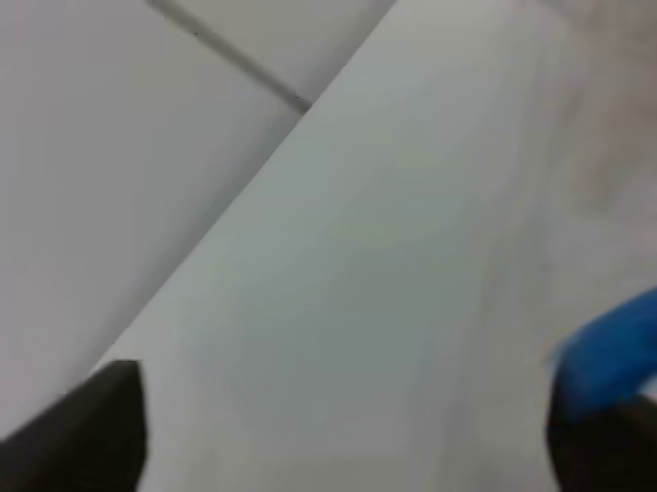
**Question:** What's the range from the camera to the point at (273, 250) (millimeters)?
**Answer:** 301

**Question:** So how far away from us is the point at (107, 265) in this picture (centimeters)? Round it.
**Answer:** 36

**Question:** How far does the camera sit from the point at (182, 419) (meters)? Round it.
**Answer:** 0.29

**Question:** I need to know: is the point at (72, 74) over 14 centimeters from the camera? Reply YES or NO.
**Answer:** YES.

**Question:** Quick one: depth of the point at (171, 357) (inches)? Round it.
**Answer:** 12

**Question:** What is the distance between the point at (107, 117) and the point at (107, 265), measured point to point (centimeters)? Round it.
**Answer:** 9

